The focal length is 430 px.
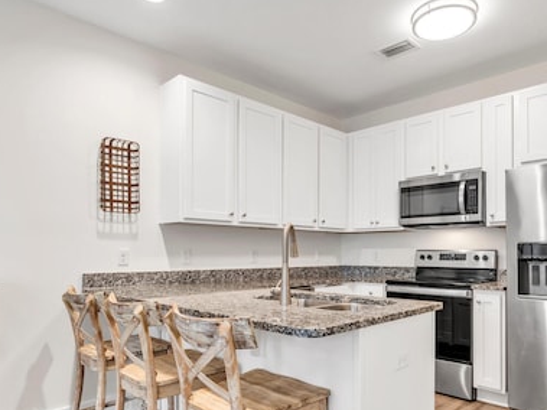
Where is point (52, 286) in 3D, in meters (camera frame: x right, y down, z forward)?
(-1.46, 0.56, 2.98)

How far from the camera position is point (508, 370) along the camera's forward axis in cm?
285

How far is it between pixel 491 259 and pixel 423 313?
6.93ft

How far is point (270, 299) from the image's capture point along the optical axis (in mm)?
2415

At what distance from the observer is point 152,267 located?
11.4 feet

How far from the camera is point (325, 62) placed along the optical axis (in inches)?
149

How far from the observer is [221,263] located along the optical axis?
3.94m

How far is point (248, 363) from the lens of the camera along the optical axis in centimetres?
209

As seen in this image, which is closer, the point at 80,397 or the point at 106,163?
the point at 80,397

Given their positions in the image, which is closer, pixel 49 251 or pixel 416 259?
pixel 49 251

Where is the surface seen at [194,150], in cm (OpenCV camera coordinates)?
(-59, -40, 342)

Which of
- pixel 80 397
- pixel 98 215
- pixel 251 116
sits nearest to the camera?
pixel 80 397

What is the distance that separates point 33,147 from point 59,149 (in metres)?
0.15

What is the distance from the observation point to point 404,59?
3658 millimetres

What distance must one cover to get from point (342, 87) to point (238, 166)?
1.43 m

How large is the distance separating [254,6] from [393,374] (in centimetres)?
249

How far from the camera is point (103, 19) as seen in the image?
328 centimetres

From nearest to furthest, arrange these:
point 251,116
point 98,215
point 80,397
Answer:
point 80,397
point 98,215
point 251,116

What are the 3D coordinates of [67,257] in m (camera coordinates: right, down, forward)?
(-1.40, 0.38, 3.07)

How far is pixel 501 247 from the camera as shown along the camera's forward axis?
365 centimetres

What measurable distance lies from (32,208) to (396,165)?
3.07m

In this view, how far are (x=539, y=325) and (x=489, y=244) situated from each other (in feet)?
3.69
